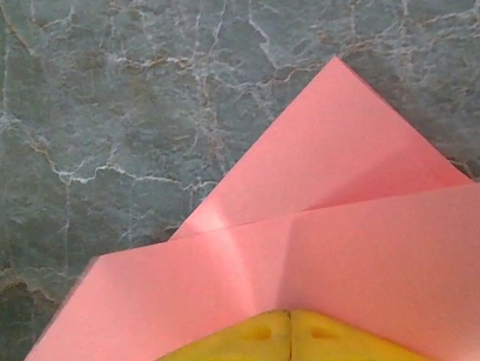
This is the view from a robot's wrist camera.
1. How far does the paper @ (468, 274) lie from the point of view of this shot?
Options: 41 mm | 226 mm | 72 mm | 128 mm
72 mm
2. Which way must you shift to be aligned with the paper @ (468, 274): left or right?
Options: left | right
right
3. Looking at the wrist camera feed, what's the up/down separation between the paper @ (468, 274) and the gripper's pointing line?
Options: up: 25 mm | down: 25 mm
up: 25 mm
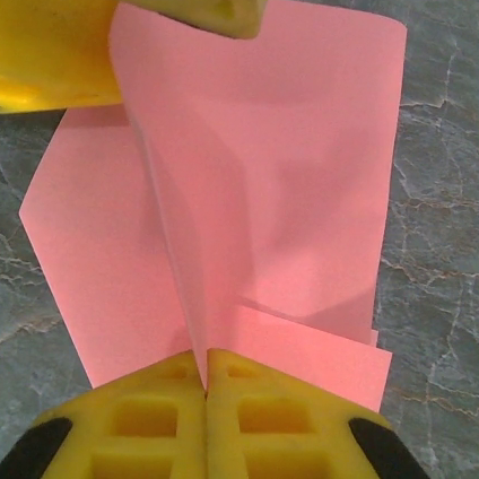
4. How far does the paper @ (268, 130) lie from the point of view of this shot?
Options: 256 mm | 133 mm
133 mm
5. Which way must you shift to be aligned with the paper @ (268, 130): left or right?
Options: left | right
right
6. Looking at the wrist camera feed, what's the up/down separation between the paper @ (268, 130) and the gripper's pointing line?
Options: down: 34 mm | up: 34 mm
up: 34 mm
